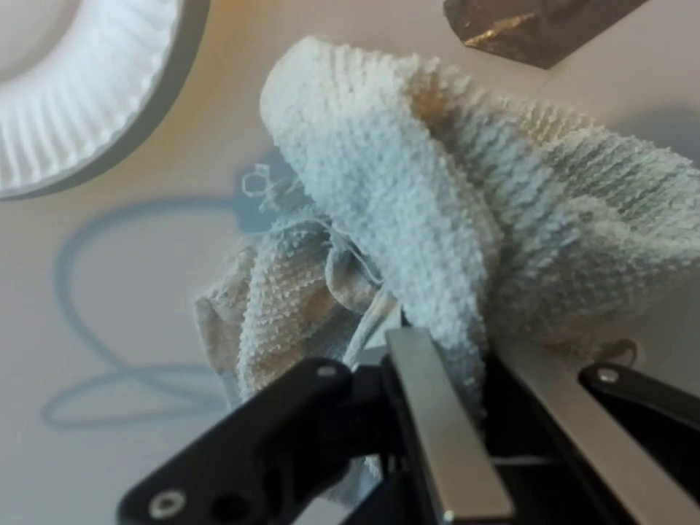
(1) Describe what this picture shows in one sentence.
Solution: A gripper with black and metal parts is holding or touching a crumpled, light-colored textured cloth on a pale surface, with part of a white fluted plate or bowl and a shiny brownish object near the top.
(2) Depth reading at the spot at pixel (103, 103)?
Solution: 7.9 inches
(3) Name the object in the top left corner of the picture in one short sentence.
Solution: It is a white plate or shallow bowl with a fluted rim.
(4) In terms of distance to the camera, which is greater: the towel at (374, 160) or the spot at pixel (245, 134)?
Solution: the spot at pixel (245, 134)
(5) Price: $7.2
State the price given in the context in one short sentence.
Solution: The price is $7.2.
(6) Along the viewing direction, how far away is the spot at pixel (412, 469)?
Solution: 3.5 inches
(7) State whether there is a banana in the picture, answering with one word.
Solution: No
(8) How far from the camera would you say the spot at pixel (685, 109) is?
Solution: 8.0 inches
